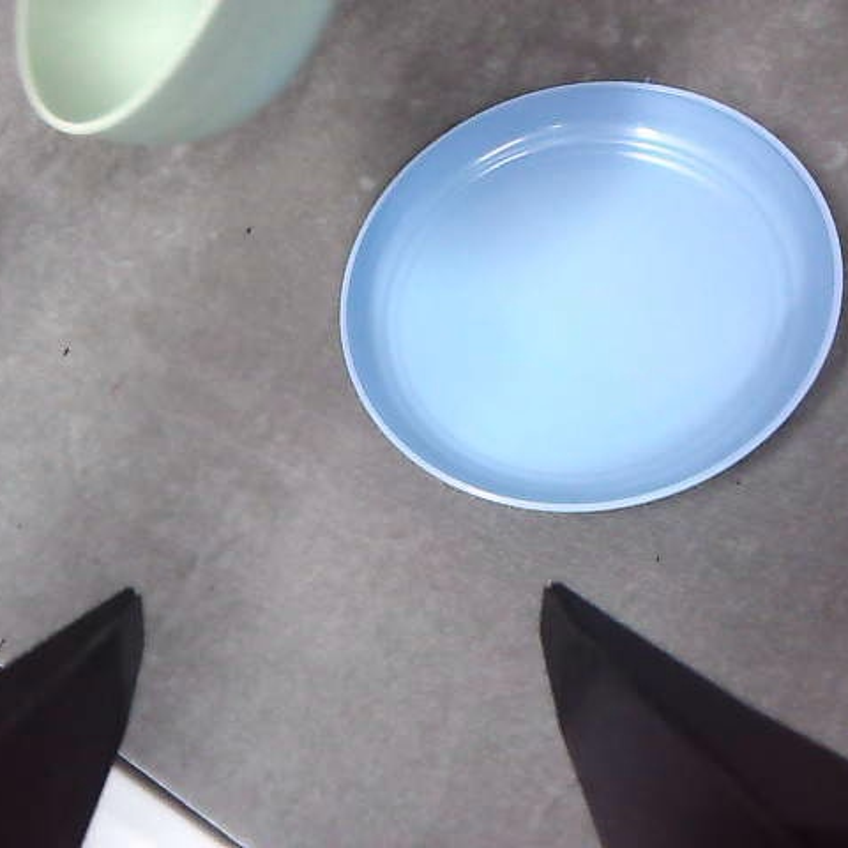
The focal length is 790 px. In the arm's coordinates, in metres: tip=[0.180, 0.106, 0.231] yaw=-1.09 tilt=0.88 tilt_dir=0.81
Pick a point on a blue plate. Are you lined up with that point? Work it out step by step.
Blue plate: pixel (592, 290)
Spot straight below the gripper: (541, 725)
Error right in the picture ≈ 0.042 m
Error up in the picture ≈ 0.178 m
Picture right, in the arm's axes = (cos(yaw), sin(yaw)) = (cos(-1.09), sin(-1.09)) = (0.462, -0.887)
Picture up, in the arm's axes = (-sin(yaw), cos(yaw)) = (0.887, 0.462)
Move = error right × picture right + error up × picture up = 0.042 × (0.462, -0.887) + 0.178 × (0.887, 0.462) = (0.177, 0.045) m
Target = tip + move = (0.180, 0.106) + (0.177, 0.045) = (0.357, 0.151) m
Distance to move = √(0.177² + 0.045²) = 0.183 m
Lined up (within 0.02 m)? 0.183 ≥ 0.02, so no
